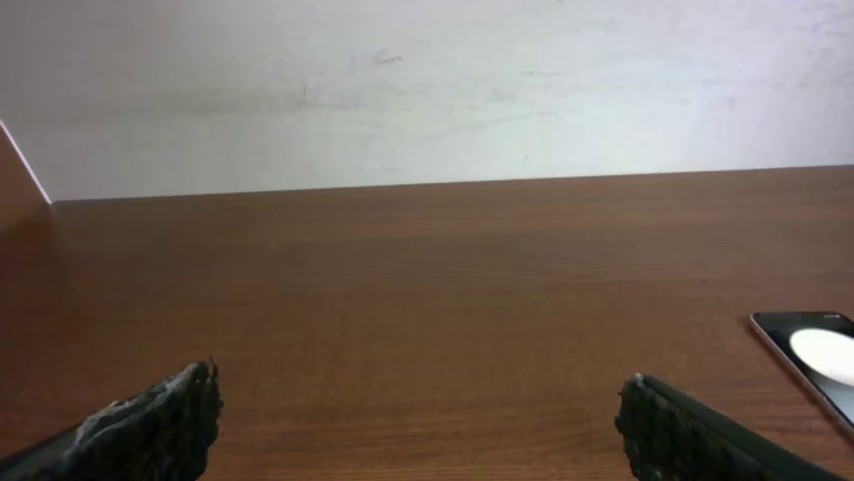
Q1. How far is the phone at (801,325) from me, looking through this camera, in m? Just the number.
A1. 0.336

Q2. Can you see if the phone at (801,325) is left of the fingertips?
A2. no

